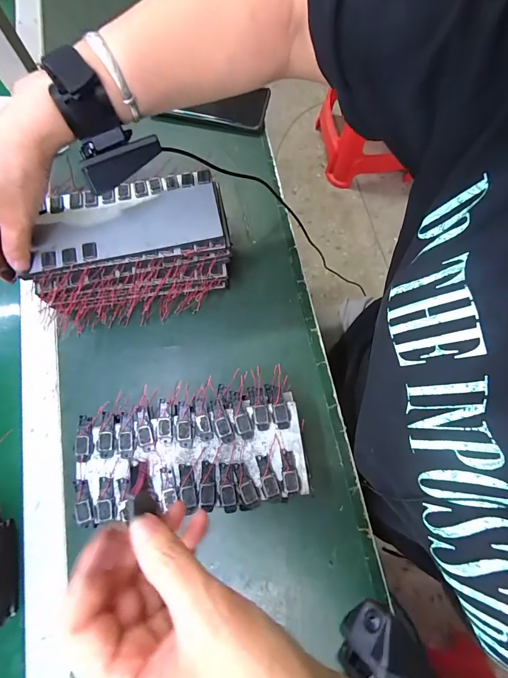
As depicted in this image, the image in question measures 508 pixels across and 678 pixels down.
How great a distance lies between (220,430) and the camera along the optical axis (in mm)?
298

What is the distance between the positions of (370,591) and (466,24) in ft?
1.401

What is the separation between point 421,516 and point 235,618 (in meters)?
0.142

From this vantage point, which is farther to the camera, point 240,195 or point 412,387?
point 240,195

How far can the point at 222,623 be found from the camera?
14.7 cm

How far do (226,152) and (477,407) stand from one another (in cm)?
42.8

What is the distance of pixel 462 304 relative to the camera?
199 millimetres

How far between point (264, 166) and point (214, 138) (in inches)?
3.21

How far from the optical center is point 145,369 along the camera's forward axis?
0.379 meters

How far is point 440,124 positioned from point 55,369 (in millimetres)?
417

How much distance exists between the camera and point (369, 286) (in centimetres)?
117.4

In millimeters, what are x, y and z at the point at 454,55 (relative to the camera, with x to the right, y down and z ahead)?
(110, -156, 180)

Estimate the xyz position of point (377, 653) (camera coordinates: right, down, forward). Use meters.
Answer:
(0.069, 0.175, 0.185)

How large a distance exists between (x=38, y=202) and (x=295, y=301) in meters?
0.268

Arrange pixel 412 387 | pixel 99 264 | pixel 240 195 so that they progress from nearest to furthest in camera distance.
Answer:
pixel 412 387 < pixel 99 264 < pixel 240 195

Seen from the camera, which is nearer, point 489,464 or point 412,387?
point 489,464

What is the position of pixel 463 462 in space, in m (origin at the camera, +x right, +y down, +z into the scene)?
(0.128, 0.075, 0.201)

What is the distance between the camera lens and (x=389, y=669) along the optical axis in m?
0.180

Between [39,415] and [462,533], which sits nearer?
[462,533]

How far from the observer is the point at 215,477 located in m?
0.290

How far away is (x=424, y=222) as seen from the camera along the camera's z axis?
0.243m

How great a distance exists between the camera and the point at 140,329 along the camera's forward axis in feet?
1.270

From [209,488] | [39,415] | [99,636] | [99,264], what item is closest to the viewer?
[99,636]
